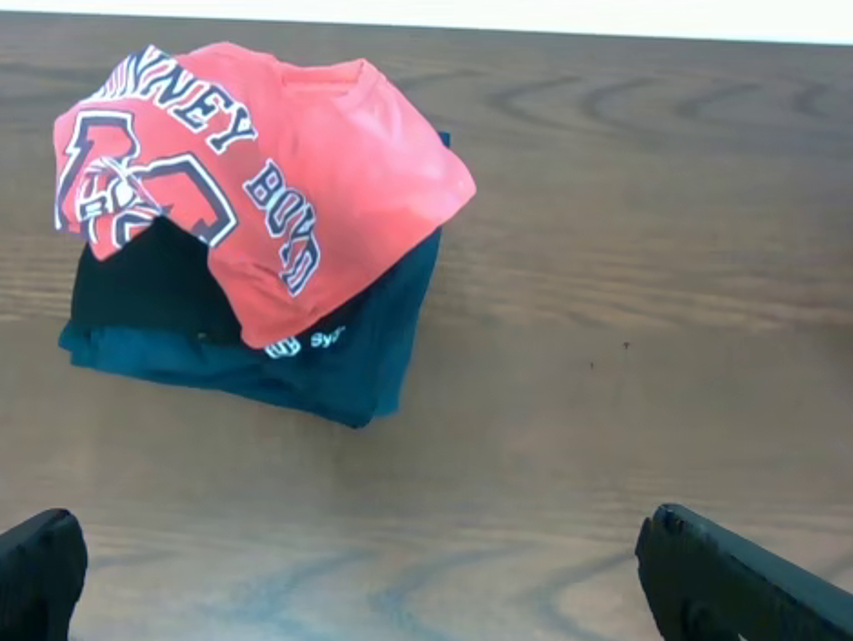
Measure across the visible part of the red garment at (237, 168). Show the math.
Actual size: about 20.5 cm
Edges: (138, 53), (348, 297)
Size in the image = sqrt((348 - 138)^2 + (297 - 53)^2) = 322 px
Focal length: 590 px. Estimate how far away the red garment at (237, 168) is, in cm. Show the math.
Depth = focal length * actual size / size in the image = 590 * 20.5 / 322 = 37.6 cm
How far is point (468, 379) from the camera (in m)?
0.490
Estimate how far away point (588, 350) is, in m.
0.507
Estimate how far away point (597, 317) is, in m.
0.520
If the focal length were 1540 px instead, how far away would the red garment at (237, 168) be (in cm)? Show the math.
Depth = focal length * actual size / size in the image = 1540 * 20.5 / 322 = 98.0 cm
